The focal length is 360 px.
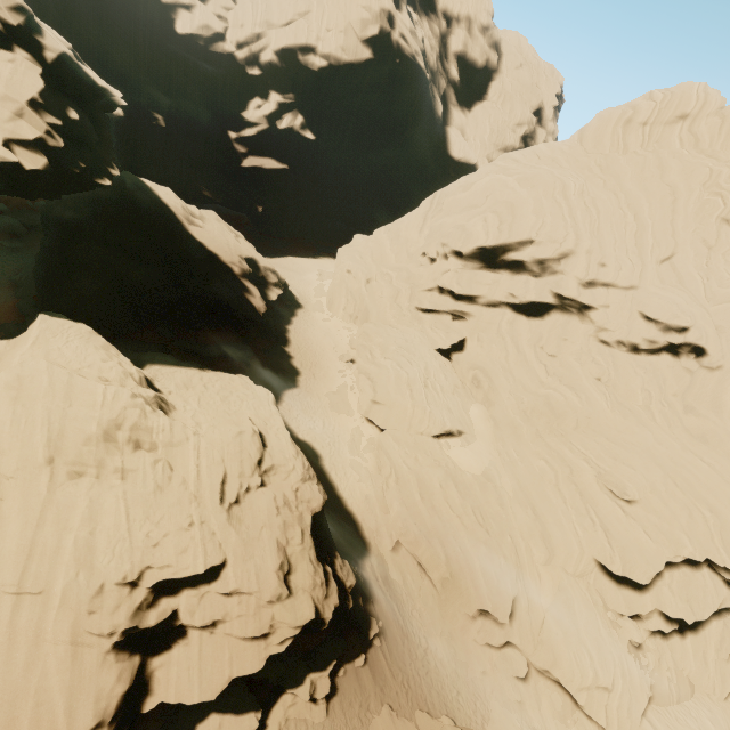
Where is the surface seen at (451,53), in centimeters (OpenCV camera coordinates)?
(1868, -6768, 7919)

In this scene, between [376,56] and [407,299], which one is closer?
[407,299]

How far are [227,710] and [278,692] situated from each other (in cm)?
240

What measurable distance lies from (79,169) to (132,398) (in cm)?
1232

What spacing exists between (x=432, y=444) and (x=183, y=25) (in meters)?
60.1

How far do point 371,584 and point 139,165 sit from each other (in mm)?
54247

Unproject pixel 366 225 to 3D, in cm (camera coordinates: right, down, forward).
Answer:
(33, -2677, 6994)

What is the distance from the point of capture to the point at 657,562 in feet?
79.0

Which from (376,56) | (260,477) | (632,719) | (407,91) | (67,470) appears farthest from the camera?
(407,91)

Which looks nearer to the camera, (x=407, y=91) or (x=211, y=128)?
(x=211, y=128)

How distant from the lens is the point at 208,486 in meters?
15.9

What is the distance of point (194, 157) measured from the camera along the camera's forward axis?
50969 millimetres

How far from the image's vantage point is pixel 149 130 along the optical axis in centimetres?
4688

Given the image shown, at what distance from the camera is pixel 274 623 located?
49.0 feet

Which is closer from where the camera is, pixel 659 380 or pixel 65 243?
pixel 65 243

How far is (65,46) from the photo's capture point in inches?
763

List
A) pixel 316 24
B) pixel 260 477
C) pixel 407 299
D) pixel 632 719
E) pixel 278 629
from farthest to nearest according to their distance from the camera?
1. pixel 316 24
2. pixel 407 299
3. pixel 632 719
4. pixel 260 477
5. pixel 278 629

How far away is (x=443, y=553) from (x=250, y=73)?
212 feet

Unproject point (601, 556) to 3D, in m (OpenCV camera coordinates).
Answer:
(16.04, 12.95, 24.73)

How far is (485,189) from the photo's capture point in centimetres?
3472

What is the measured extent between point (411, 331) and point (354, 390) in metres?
8.83

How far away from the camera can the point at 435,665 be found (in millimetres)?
21891

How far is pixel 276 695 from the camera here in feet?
52.7
